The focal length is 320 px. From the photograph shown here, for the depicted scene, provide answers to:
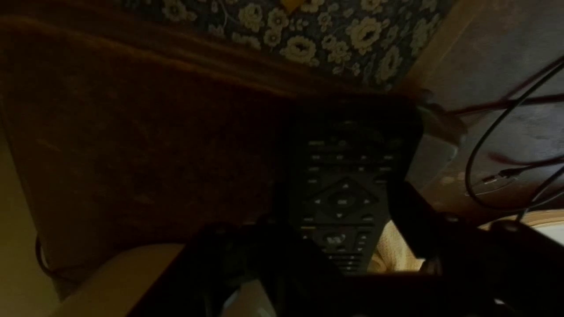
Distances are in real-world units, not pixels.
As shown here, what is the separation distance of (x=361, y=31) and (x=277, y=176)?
0.108 m

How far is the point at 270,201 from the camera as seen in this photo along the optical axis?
0.659ft

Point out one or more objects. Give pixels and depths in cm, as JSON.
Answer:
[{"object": "black remote", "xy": [346, 187], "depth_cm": 15.1}, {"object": "open drawer", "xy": [304, 50], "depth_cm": 21.2}, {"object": "raised dark wooden ledge", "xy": [149, 145], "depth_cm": 16.3}]

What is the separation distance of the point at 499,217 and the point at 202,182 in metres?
0.424

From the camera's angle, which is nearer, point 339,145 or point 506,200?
point 339,145

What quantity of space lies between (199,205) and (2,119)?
0.105 metres

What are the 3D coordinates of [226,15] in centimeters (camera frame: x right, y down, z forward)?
(-3.5, -8.7, 19.3)

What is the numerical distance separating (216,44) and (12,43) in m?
0.076

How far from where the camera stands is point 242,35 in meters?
0.201

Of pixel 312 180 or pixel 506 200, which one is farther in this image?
pixel 506 200

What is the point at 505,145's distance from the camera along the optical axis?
1.121 ft

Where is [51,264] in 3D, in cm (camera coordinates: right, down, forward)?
(-18.6, 8.3, 25.9)

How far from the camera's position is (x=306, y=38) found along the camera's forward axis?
20.6cm

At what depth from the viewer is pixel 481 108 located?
30.5cm

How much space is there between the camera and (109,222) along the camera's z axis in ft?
0.700

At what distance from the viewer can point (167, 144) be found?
0.163 metres

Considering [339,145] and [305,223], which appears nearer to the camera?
[339,145]

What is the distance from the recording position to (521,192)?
0.402 metres
